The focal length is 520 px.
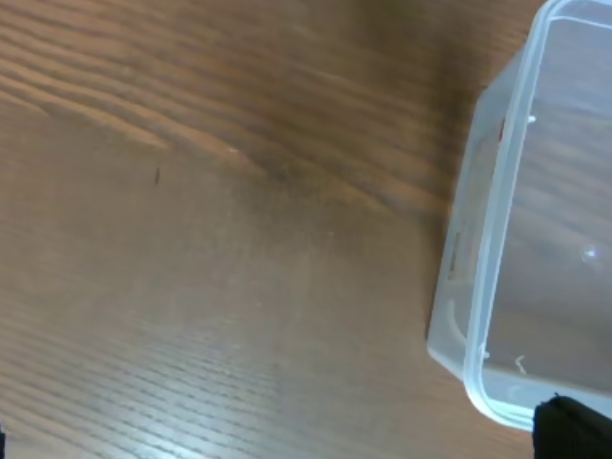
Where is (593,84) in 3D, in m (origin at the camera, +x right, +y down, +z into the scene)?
(0.175, -0.088, 0.326)

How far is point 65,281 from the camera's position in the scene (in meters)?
0.295

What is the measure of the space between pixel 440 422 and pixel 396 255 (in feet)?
0.325

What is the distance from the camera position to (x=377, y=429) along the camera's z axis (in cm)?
29.7

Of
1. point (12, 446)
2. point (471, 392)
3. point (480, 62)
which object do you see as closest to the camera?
point (471, 392)

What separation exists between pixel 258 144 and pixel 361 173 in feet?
0.207

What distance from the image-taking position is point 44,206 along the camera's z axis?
29.8cm

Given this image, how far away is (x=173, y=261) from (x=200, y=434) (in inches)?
3.90

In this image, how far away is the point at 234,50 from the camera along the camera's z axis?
0.314 meters

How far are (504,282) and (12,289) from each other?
286mm

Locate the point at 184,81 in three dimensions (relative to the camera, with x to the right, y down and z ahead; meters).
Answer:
(-0.073, -0.088, 0.310)

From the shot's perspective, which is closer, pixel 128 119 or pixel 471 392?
pixel 471 392

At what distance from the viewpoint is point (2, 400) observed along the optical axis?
28.6 cm

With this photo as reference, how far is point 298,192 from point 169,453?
166 millimetres

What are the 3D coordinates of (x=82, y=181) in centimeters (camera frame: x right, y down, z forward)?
(-13.1, -2.8, 30.1)

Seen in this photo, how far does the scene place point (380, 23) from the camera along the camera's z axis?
0.322 m

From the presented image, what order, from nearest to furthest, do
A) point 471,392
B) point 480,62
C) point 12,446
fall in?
point 471,392, point 12,446, point 480,62

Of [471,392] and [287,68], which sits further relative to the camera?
[287,68]

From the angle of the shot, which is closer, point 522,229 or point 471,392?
point 471,392

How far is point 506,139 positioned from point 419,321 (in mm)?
137

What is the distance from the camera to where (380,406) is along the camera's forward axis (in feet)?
0.980

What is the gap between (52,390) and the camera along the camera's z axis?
0.945 ft

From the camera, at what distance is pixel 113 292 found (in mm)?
296
